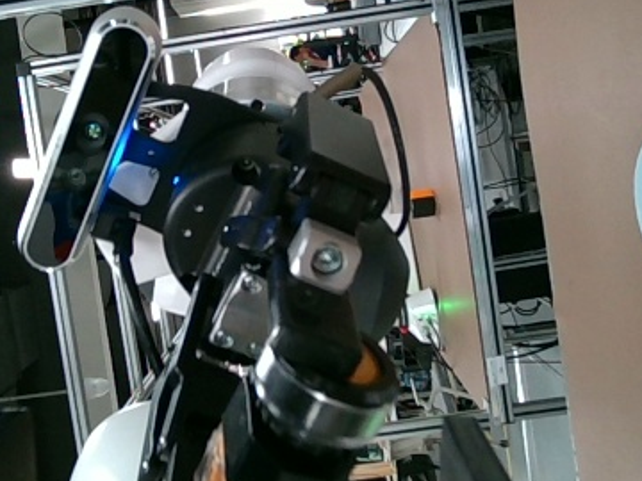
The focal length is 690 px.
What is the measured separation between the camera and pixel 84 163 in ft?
1.00

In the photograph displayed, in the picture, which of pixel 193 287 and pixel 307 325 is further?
pixel 193 287

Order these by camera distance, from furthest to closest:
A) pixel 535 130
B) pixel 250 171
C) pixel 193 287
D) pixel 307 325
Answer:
pixel 535 130 → pixel 193 287 → pixel 250 171 → pixel 307 325

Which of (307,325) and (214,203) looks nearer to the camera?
(307,325)

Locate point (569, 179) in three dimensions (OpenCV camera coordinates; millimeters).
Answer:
(395, -99, 1111)

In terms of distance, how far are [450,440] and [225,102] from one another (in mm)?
210

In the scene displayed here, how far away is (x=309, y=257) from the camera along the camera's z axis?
0.26 metres

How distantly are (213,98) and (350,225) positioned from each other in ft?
0.31

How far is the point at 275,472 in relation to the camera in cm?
22.8

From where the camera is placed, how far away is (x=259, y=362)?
23.4 cm

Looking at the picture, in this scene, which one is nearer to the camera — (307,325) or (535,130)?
(307,325)

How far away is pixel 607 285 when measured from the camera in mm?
1042

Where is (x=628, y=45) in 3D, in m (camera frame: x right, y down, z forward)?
(0.380, -0.242, 0.848)

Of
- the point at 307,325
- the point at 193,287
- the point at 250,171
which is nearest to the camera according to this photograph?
the point at 307,325

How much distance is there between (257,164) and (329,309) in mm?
81

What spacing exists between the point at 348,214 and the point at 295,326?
59 mm

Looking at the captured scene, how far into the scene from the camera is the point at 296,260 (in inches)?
10.02

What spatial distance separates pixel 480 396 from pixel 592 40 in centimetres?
137.5

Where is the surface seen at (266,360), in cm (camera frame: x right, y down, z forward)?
(-1.8, 3.9, 22.8)

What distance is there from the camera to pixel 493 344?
6.410 ft

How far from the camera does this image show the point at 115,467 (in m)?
0.39

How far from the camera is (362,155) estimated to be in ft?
0.93
